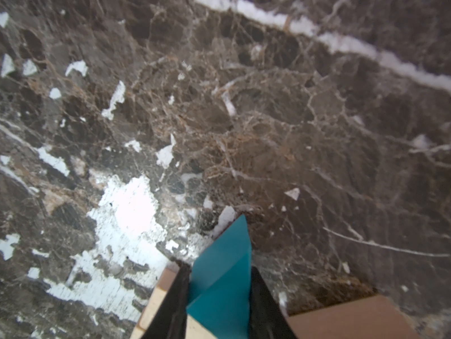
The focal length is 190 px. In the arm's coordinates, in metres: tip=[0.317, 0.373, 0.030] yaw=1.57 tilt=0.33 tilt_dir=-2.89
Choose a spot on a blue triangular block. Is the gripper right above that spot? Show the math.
Blue triangular block: pixel (223, 258)
Going straight down, the gripper lands at: (218, 278)
Gap right in the picture: about 0.002 m
Gap up in the picture: about 0.012 m
Picture right, in the arm's axes = (cos(yaw), sin(yaw)) = (cos(1.57), sin(1.57)) = (0.001, 1.000)
Picture up, in the arm's axes = (-sin(yaw), cos(yaw)) = (-1.000, 0.001)
Move = gap right * picture right + gap up * picture up = 0.002 * (0.001, 1.000) + 0.012 * (-1.000, 0.001) = (-0.012, 0.002) m
New position = tip + move = (0.317, 0.373) + (-0.012, 0.002) = (0.305, 0.375) m
Distance to move = sqrt((-0.012)^2 + 0.002^2) = 0.012 m
Lined up (within 0.02 m)? 0.012 < 0.02, so yes
